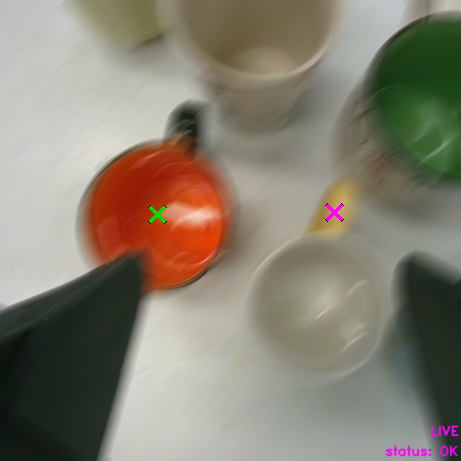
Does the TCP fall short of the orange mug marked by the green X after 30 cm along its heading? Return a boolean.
False
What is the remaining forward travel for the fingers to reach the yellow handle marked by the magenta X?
About 8.4 cm.
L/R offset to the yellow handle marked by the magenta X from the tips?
3.4 cm to the right.
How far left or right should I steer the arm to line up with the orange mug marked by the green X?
9.1 cm to the left.
